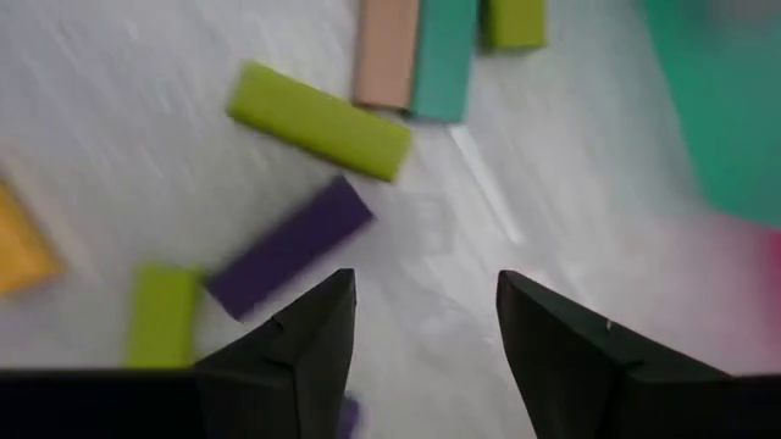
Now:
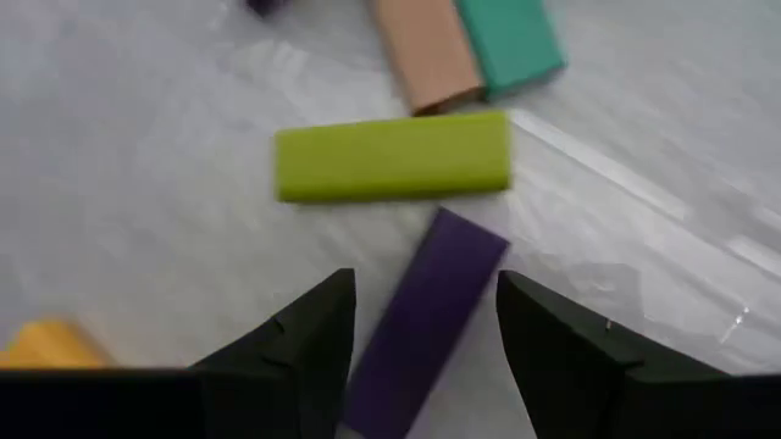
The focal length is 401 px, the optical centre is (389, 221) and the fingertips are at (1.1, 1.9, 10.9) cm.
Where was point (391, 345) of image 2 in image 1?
[269, 251]
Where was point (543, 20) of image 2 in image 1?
[465, 82]
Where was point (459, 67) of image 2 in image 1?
[398, 87]
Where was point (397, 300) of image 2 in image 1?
[287, 224]
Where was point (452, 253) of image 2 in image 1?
[336, 208]
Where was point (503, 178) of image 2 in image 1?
[389, 175]
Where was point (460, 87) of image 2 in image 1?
[392, 102]
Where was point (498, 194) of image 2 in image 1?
[381, 182]
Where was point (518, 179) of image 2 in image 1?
[398, 178]
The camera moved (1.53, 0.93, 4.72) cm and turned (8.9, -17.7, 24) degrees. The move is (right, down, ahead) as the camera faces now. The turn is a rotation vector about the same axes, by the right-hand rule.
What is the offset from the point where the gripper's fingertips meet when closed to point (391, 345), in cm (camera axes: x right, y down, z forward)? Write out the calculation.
In image 1: (269, 251)
Lens distortion: small
Corrected for the turn = (269, 251) rotated by (-8.9, 17.7, -24) degrees = (427, 332)
Disparity in x = 427 - 391 = 36 px
Pixels from centre = 427 - 389 = 38 px
Depth = (focal length * move right - pixels from centre * move ahead) / disparity = (401 * 1.53 - 38 * 4.72) / 36 = (613.53 - 179.36) / 36 = 434.17 / 36 = 12.1 cm
Right of the camera = (x - centre x) * depth / focal length = (391 - 389) * 12.1 / 401 = 0.1 cm
Down from the camera = (y - centre y) * depth / focal length = (345 - 221) * 12.1 / 401 = 3.7 cm
From the fingertips = (right, down, depth) - fingertips = (0.1, 3.7, 12.1) - (1.1, 1.9, 10.9) = (-1.0, 1.8, 1.2) cm
Between the fingers? no
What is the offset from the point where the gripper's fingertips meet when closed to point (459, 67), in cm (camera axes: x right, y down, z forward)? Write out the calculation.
In image 1: (398, 87)
Lens distortion: small
Corrected for the turn = (398, 87) rotated by (-8.9, 17.7, -24) degrees = (477, 131)
Disparity in y = 131 - 67 = 64 px
Pixels from centre = 131 - 221 = -90 px
Depth = (focal length * move down - pixels from centre * move ahead) / disparity = (401 * 0.93 - (-90) * 4.72) / 64 = (372.93 - (-424.8)) / 64 = 797.73 / 64 = 12.5 cm
Right of the camera = (x - centre x) * depth / focal length = (459 - 389) * 12.5 / 401 = 2.2 cm
Down from the camera = (y - centre y) * depth / focal length = (67 - 221) * 12.5 / 401 = -4.8 cm
From the fingertips = (right, down, depth) - fingertips = (2.2, -4.8, 12.5) - (1.1, 1.9, 10.9) = (1.1, -6.7, 1.6) cm
Between the fingers? no
